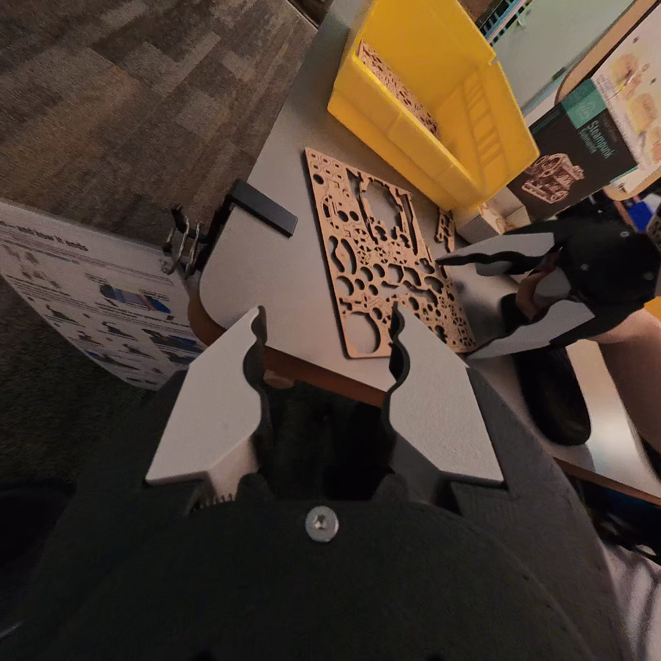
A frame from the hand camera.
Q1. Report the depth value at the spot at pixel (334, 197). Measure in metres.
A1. Approximately 0.229 metres.

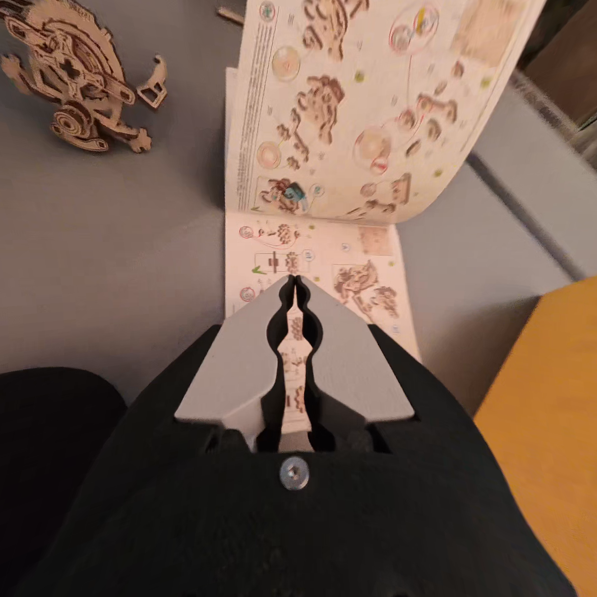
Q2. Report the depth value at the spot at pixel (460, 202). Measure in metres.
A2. Approximately 0.249 metres.

